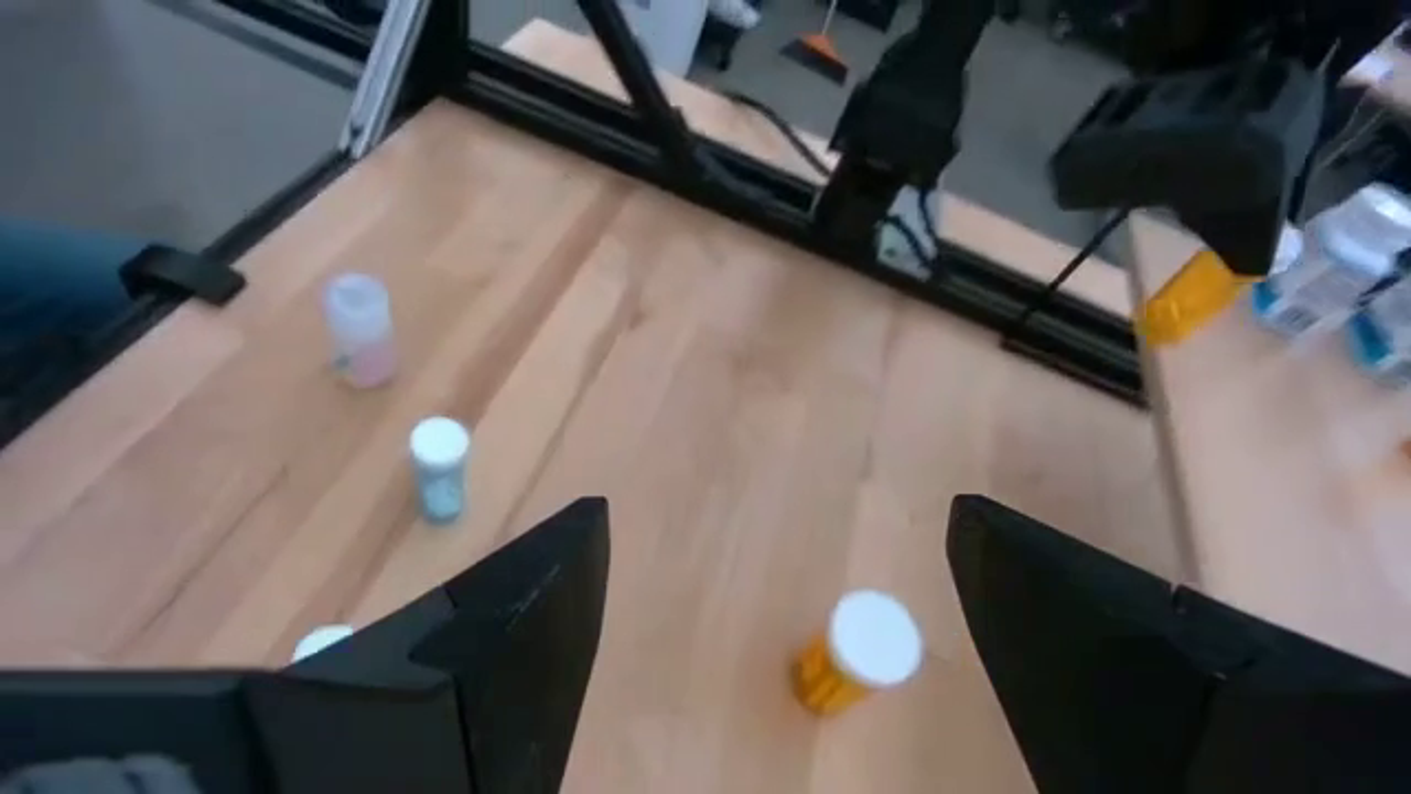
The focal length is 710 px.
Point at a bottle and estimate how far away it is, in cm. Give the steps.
Location: (356, 294)
Endpoints: (353, 275), (367, 387)
Size in pixels = sqrt((367 - 353)^2 + (387 - 275)^2) = 113 px
Actual size: about 6.4 cm
Depth = focal length * actual size / size in pixels = 710 * 6.4 / 113 = 40.2 cm
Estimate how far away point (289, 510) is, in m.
0.355
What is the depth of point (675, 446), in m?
0.446
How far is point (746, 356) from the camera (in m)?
0.509
